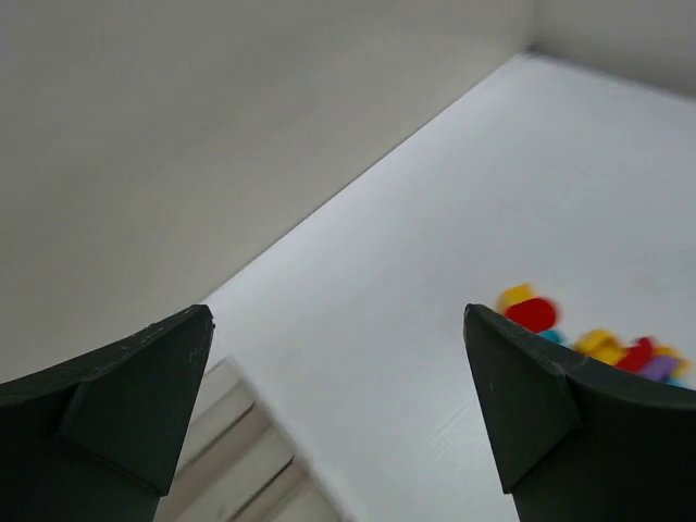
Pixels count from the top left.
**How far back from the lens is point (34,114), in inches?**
16.0

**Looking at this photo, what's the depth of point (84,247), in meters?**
0.504

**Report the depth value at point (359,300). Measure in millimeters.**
597

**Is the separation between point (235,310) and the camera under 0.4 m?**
no

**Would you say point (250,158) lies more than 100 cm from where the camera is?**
no

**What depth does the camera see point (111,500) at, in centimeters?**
9.0

